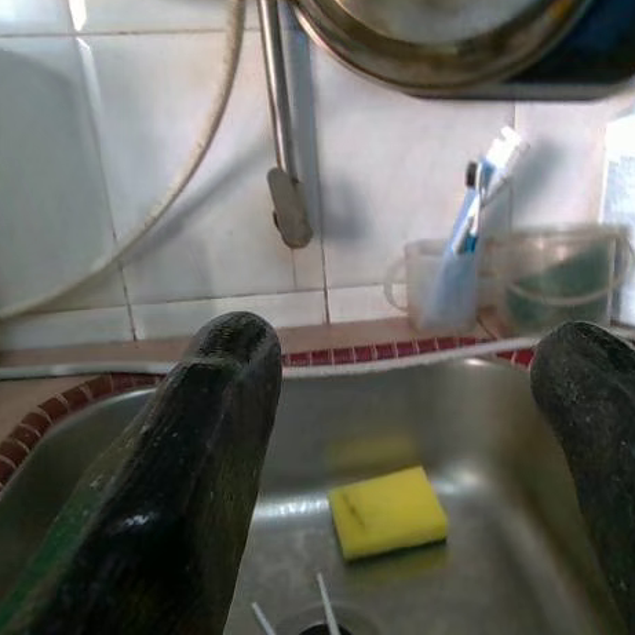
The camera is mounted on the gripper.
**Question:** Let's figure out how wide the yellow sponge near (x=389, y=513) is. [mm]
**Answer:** It's about 95 millimetres across.

